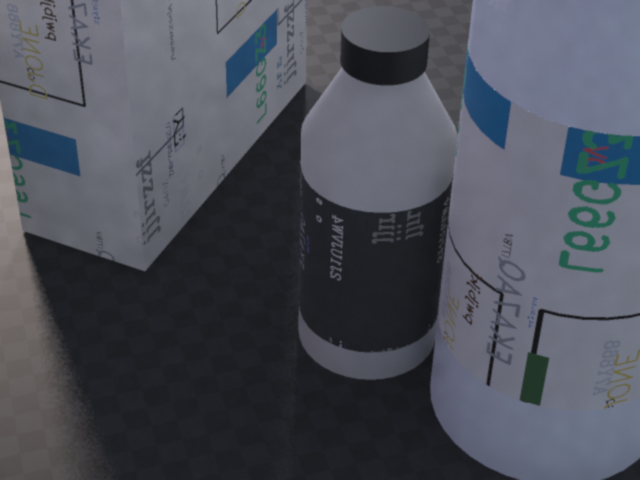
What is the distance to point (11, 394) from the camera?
0.487 metres

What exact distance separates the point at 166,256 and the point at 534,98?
0.761 ft

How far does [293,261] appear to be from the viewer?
54.9cm

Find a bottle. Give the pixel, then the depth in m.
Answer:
(375, 201), 0.439 m

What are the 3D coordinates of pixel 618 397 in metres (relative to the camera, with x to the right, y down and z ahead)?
(0.102, 0.054, 0.432)

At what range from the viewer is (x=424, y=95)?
434mm

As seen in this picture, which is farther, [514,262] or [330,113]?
[330,113]

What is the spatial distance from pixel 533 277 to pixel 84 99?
19.7cm

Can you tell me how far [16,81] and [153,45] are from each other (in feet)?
0.196

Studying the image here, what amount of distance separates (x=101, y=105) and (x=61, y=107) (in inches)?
0.80

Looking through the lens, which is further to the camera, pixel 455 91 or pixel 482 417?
pixel 455 91

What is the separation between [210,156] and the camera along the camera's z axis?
0.570 metres

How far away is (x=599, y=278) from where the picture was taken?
15.48 inches

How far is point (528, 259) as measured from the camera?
397 mm

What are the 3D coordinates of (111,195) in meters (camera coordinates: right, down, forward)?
(-0.086, -0.018, 0.521)

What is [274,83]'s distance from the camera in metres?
0.616

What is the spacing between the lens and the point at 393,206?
44.1cm

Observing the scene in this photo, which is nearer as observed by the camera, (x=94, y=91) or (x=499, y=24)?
(x=499, y=24)
